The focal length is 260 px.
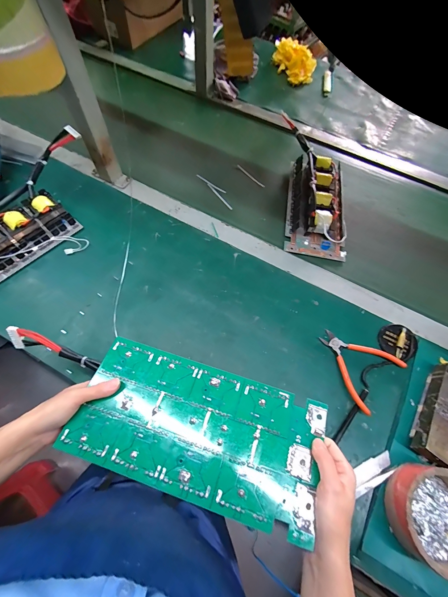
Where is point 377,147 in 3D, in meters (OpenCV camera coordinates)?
(0.442, -0.436, 0.751)

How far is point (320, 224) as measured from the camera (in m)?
0.565

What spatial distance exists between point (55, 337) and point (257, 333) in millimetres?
373

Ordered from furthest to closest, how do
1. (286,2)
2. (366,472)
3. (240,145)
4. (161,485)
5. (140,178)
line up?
(286,2) → (240,145) → (140,178) → (366,472) → (161,485)

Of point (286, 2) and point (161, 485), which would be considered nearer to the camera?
point (161, 485)

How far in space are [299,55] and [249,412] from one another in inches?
42.41

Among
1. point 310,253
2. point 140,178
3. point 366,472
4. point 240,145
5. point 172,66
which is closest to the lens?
point 366,472

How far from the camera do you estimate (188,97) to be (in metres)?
0.836

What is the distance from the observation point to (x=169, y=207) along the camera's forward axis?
0.617m

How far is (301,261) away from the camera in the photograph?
57.9 centimetres

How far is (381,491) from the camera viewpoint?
400mm

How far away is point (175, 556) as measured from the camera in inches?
7.75

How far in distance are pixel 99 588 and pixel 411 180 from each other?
0.944 meters

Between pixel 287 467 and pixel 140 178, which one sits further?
pixel 140 178

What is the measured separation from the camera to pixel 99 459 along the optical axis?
0.283 meters

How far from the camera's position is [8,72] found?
351 mm

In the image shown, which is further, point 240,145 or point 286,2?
point 286,2

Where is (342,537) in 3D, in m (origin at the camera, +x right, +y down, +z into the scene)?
(0.112, 0.227, 0.248)

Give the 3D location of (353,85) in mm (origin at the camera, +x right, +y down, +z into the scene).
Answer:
(433, -712, 872)

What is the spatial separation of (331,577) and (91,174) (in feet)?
2.687

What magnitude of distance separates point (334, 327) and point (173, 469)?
0.380 m

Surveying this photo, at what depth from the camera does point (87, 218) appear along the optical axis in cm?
59.6

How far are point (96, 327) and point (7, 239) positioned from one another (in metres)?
0.258
